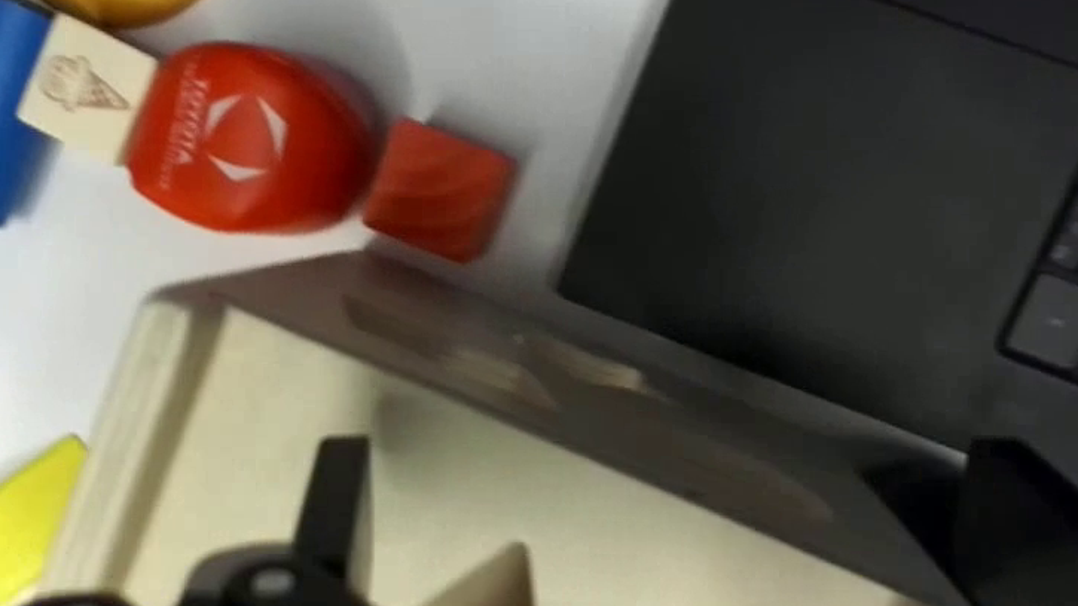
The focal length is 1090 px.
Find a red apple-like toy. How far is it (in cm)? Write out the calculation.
Location: (253, 138)
Opposite edges: (143, 103), (367, 186)
Span in pixels = sqrt((367 - 143)^2 + (186 - 103)^2) = 239 px
Physical span ≈ 5.7 cm
Depth = focal length * physical span / span in pixels = 1090 * 5.7 / 239 = 26.0 cm
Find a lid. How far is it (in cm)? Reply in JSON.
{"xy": [686, 603], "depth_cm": 16.4}
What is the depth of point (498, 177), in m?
0.27
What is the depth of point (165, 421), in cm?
16.7
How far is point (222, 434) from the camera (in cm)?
17.1
